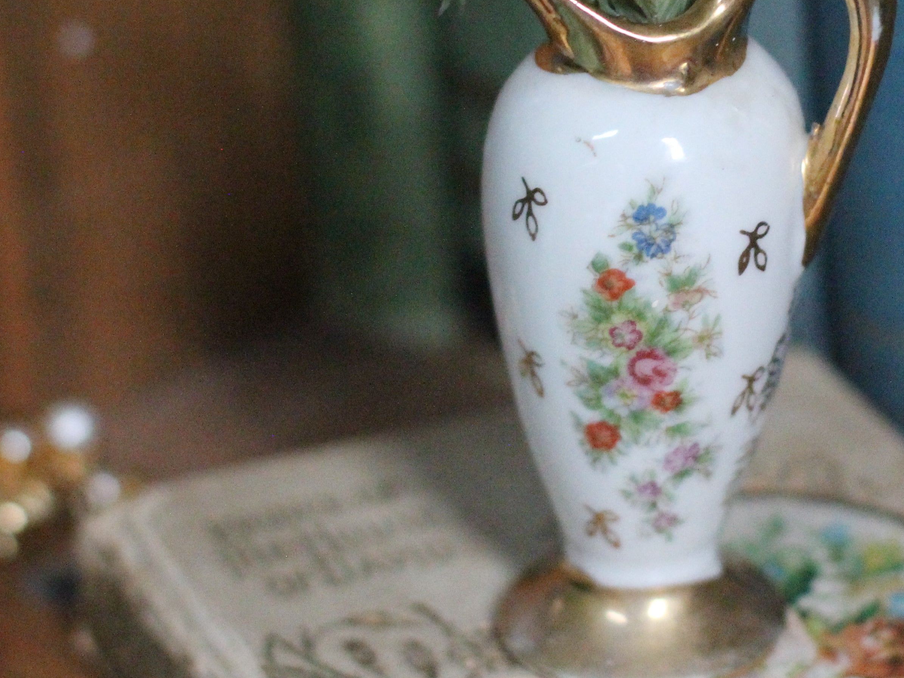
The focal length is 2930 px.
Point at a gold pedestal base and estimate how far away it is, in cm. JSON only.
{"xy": [639, 629], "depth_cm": 34.6}
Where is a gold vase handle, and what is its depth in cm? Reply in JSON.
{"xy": [862, 50], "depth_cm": 32.6}
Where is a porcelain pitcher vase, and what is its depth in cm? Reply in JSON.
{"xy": [656, 292], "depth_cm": 32.2}
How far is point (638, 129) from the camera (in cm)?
31.8
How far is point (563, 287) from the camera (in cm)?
32.4
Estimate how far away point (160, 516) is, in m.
0.390
